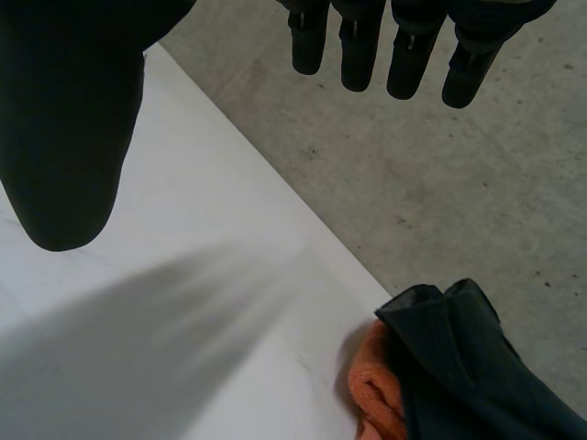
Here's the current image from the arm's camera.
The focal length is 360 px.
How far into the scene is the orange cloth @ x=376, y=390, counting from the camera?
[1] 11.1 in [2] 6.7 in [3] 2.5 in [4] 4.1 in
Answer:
[1] 11.1 in
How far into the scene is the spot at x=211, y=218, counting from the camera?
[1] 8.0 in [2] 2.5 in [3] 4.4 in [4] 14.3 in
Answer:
[4] 14.3 in
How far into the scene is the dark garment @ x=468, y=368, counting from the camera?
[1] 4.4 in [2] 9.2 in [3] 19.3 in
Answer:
[2] 9.2 in
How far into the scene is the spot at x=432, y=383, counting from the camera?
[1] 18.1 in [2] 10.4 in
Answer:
[2] 10.4 in
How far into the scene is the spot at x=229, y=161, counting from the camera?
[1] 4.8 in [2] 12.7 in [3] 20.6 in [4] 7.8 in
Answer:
[3] 20.6 in
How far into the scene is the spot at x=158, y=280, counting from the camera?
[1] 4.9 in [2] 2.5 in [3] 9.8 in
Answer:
[3] 9.8 in
